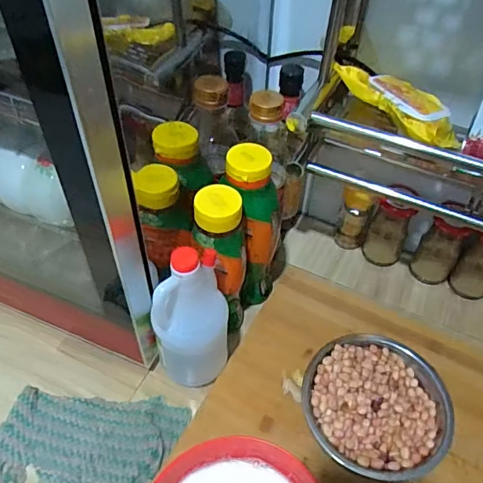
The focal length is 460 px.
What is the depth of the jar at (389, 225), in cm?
70.6
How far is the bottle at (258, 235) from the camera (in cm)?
59.2
